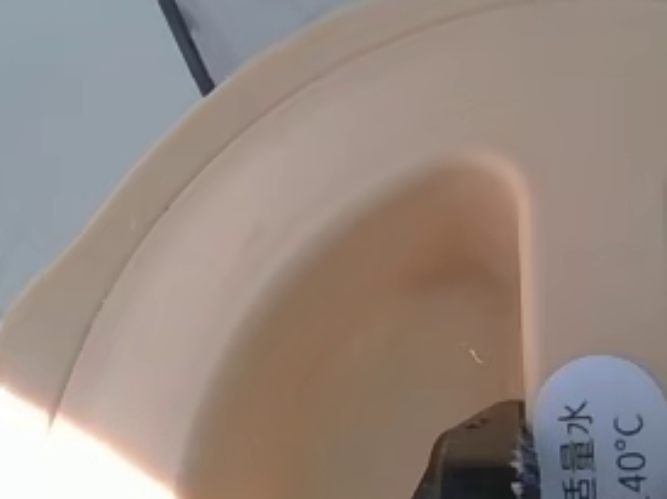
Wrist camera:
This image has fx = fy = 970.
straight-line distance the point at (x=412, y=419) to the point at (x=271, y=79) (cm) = 4.3
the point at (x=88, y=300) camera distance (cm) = 11.2
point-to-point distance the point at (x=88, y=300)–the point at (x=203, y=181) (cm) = 1.8
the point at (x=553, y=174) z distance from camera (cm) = 10.2
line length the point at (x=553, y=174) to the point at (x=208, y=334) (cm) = 4.1
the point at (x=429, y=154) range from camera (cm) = 10.9
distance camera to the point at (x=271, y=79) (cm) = 11.7
